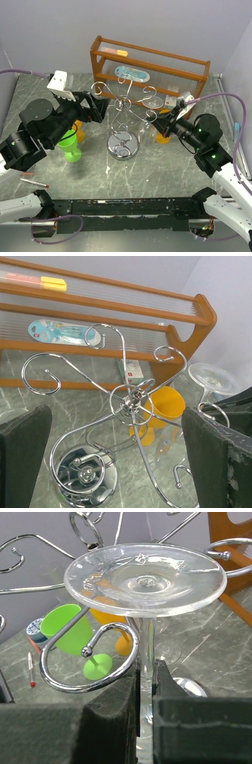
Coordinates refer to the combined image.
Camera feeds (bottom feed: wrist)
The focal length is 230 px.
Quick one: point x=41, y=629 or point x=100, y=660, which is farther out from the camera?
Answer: Point x=100, y=660, by depth.
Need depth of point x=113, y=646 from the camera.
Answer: That's 59.5 cm.
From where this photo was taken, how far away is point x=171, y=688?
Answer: It's 9.2 cm away.
